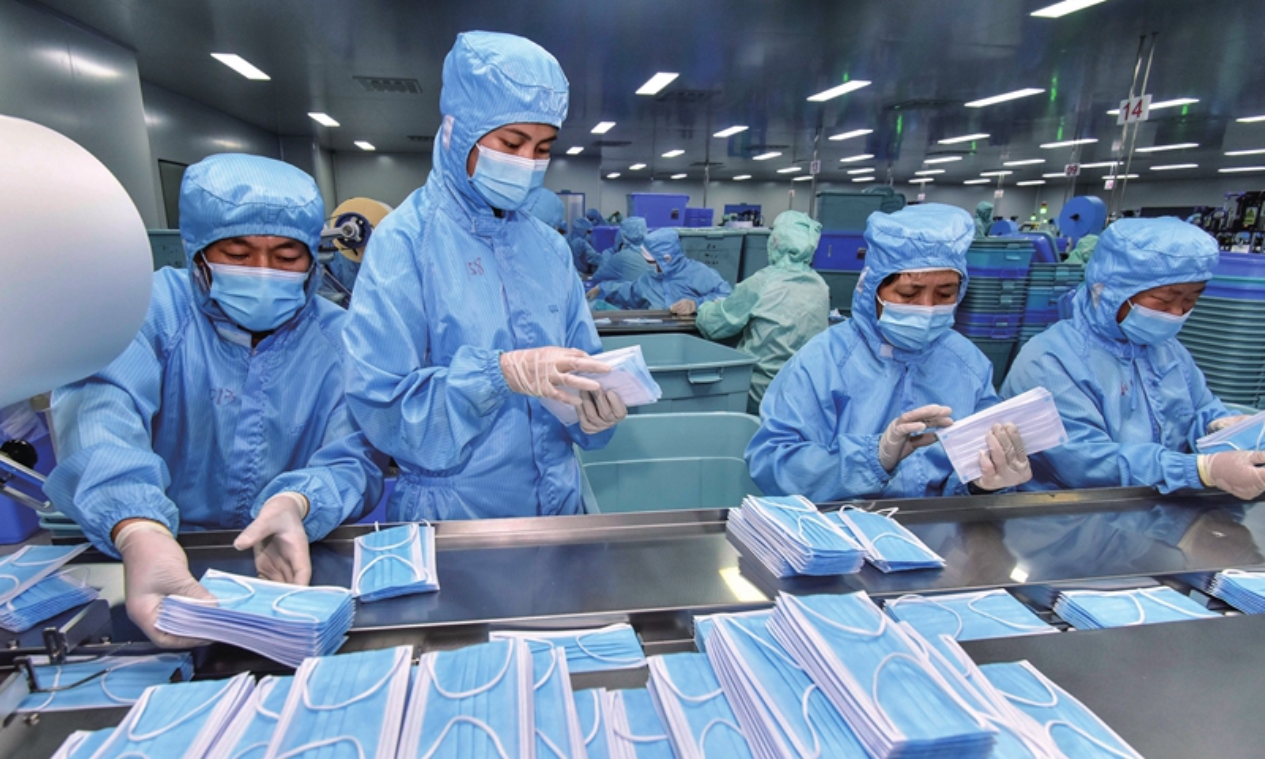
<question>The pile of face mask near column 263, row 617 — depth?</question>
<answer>Somewhere near 683 mm.</answer>
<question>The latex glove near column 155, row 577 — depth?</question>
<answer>Somewhere near 746 mm.</answer>
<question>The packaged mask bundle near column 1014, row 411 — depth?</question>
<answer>Somewhere near 1013 mm.</answer>
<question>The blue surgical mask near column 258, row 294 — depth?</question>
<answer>Somewhere near 999 mm.</answer>
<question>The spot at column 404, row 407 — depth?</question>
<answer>Somewhere near 949 mm.</answer>
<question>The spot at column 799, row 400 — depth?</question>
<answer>Somewhere near 1249 mm.</answer>
